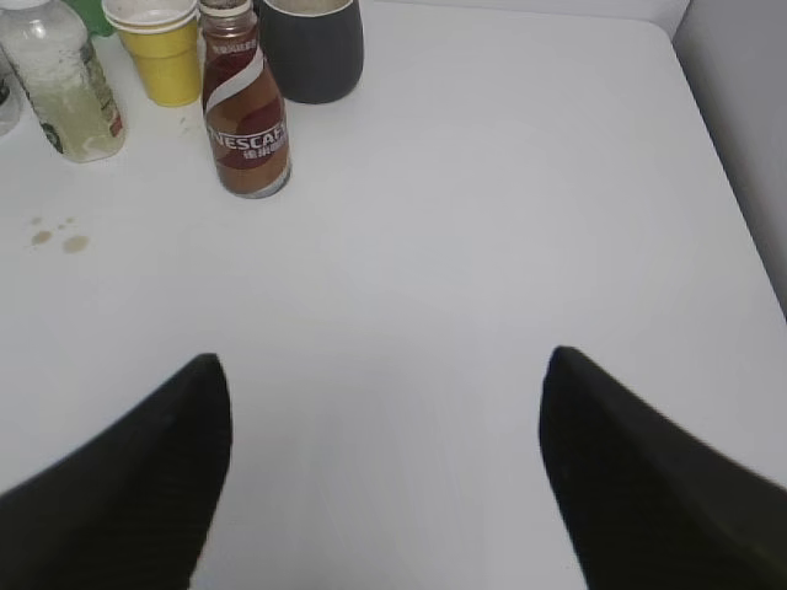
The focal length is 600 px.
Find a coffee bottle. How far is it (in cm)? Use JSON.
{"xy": [241, 98], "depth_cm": 38.9}
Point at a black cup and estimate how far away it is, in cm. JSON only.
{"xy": [310, 37], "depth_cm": 47.6}
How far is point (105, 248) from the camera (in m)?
0.422
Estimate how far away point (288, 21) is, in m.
0.468
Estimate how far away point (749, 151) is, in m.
0.509
